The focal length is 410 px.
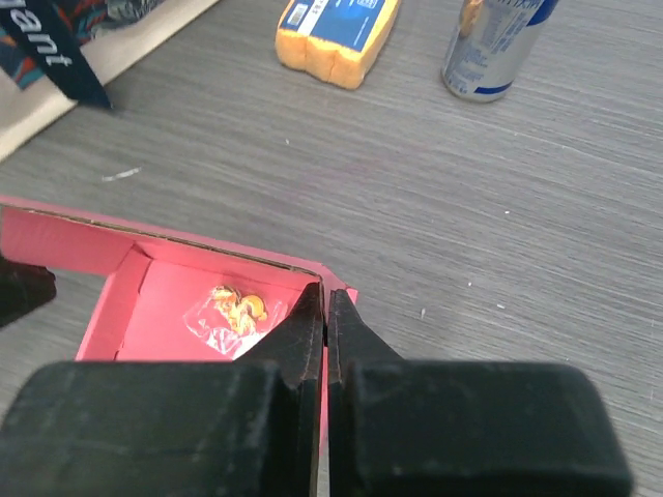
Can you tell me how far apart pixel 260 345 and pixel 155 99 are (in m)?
0.265

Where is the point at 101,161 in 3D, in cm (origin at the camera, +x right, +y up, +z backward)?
(-15.7, 5.9, -27.2)

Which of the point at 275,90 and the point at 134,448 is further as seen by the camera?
the point at 275,90

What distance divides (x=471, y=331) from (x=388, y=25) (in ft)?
0.736

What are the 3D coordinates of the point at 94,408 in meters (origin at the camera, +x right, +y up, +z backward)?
(-0.019, -0.013, -0.032)

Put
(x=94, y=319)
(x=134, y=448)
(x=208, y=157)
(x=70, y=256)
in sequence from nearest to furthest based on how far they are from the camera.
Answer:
(x=134, y=448), (x=70, y=256), (x=94, y=319), (x=208, y=157)

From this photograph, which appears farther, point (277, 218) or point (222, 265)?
point (277, 218)

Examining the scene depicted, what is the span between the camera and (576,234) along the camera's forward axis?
0.843 feet

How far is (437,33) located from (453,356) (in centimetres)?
25.3

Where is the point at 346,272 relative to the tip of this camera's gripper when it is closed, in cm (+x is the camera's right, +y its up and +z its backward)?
(1.1, 0.3, -9.5)

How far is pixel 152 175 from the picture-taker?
268 millimetres

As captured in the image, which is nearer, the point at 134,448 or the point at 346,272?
the point at 134,448

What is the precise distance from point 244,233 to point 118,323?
0.086 m

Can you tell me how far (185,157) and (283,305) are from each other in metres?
0.130

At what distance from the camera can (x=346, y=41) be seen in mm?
271

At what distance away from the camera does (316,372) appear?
0.246ft

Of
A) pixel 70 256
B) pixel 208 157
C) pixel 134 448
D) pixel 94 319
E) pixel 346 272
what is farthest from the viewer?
pixel 208 157

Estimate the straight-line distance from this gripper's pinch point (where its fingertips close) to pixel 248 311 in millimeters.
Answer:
80

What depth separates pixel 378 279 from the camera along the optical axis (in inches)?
9.59

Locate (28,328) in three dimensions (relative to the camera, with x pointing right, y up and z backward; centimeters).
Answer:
(-17.4, -4.6, -22.8)

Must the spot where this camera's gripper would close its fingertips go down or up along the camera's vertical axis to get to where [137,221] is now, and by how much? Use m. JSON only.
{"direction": "up", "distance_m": 0.035}

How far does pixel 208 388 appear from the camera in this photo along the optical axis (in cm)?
3.3

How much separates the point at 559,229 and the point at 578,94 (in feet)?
0.388

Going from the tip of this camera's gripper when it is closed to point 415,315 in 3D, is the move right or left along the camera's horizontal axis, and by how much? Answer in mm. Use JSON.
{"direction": "right", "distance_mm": 51}

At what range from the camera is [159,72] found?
0.992 feet

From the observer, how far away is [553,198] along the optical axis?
0.875 feet

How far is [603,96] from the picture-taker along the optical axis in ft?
0.986
